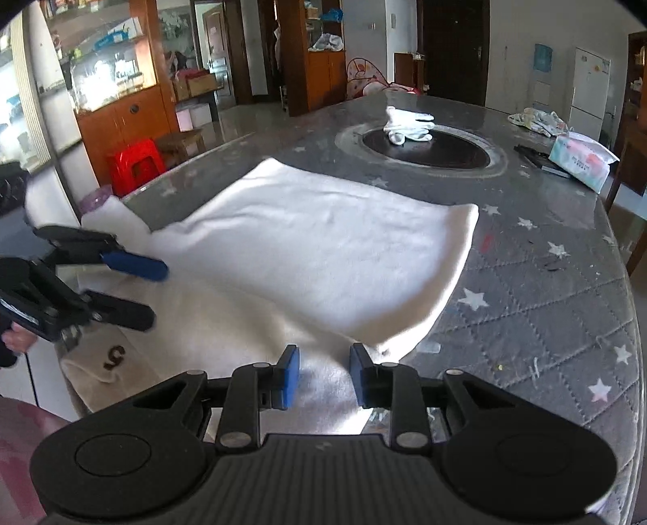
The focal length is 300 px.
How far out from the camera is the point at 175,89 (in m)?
2.97

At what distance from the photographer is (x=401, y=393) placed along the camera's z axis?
0.08m

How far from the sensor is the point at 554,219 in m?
0.29

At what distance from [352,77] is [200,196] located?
3811mm

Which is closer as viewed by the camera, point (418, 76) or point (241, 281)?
point (241, 281)

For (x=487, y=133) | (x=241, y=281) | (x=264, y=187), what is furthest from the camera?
(x=487, y=133)

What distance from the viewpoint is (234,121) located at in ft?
11.25

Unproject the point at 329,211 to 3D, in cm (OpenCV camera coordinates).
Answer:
(0.6, -6.9, 30.0)

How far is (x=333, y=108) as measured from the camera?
718mm

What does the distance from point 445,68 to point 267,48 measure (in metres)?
2.64

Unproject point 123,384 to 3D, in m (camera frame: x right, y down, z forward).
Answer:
(-0.132, 0.070, 0.157)

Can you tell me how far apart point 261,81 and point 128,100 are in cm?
308.9

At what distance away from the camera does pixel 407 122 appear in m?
0.51

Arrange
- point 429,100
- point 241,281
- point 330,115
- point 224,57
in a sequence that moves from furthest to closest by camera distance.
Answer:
1. point 224,57
2. point 429,100
3. point 330,115
4. point 241,281

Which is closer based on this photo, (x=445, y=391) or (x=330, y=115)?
(x=445, y=391)

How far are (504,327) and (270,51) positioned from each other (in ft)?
15.75

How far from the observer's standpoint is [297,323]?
192 millimetres

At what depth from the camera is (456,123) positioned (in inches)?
23.31

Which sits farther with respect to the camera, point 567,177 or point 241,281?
point 567,177

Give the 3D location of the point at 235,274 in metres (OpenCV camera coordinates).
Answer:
(-0.073, -0.004, 0.241)

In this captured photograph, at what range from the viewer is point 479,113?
709 millimetres

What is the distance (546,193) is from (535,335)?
0.951 feet

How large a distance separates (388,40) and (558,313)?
3936 mm
